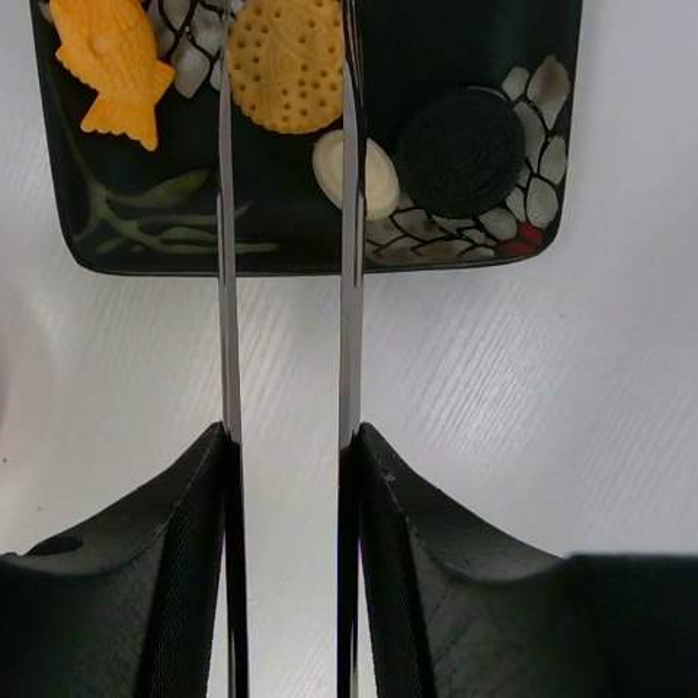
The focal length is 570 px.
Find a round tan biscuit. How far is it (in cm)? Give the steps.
Position in the image: (284, 61)
Edge pixels: (227, 67), (342, 67)
Span in pixels = 342 - 227 = 115 px
Physical span ≈ 4.1 cm
Distance from the camera = focal length × physical span / span in pixels = 570 × 4.1 / 115 = 20.3 cm
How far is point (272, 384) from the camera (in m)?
0.26
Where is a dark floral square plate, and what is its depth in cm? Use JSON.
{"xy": [451, 218], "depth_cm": 21.9}
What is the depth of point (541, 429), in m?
0.26
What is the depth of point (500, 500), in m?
0.26
